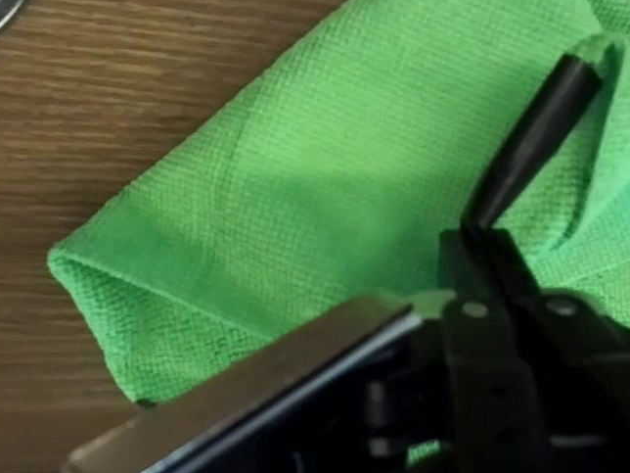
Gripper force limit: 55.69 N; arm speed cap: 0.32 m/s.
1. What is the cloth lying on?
The cloth is lying on a brown wood-grain surface.
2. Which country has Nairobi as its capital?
Kenya
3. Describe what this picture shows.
A dark gripper is over a folded green cloth on a wood-grain surface, with a black rod-shaped object at its tip.
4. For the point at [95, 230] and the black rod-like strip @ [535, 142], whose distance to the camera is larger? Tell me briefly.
Looks like the point at [95, 230].
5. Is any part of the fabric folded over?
Yes, it is folded.
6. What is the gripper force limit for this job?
The gripper force limit is 55.69 N.
